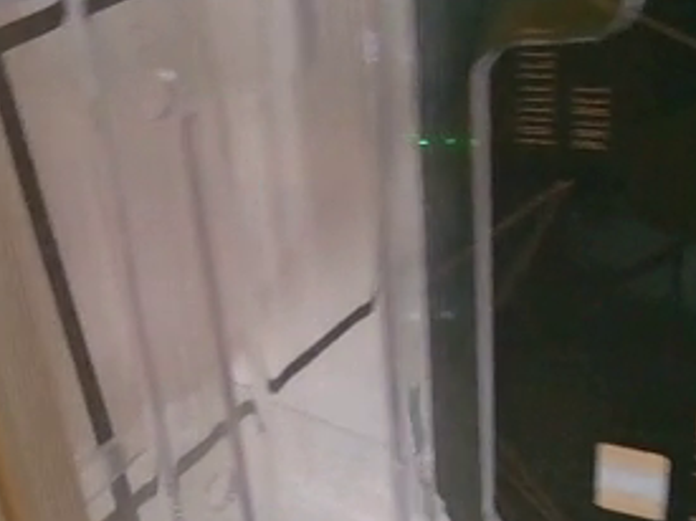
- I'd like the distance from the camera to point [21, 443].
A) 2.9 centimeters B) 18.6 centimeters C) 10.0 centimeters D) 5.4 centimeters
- C)
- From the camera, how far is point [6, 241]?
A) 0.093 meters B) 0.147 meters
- A)
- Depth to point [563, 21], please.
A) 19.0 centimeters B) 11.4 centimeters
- B)
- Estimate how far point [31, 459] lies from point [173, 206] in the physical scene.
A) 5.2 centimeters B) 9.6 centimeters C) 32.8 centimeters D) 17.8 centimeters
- B)
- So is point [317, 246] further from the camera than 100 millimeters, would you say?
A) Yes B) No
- A)
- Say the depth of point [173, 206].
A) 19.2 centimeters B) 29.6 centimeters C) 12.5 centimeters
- A)
